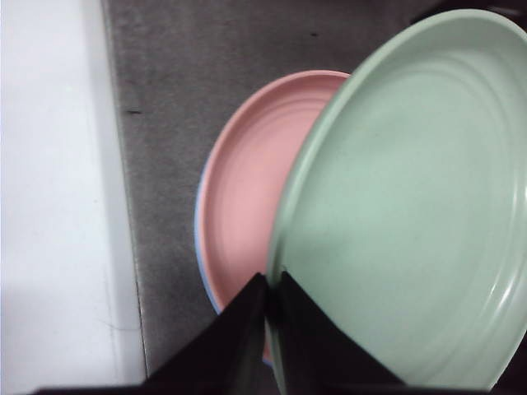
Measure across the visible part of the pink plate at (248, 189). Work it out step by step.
Real size ~ 15.0 cm
Edges: (206, 286), (297, 73)
Apparent size = sqrt((297 - 206)**2 + (286 - 73)**2) = 232 px
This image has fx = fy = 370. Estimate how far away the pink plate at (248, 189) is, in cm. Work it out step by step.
Depth = focal length * real size / apparent size = 370 * 15.0 / 232 = 23.9 cm
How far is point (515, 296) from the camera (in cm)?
22.1
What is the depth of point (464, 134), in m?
0.178
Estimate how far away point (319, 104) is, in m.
0.273
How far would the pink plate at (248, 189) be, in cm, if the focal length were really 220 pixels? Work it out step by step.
Depth = focal length * real size / apparent size = 220 * 15.0 / 232 = 14.2 cm
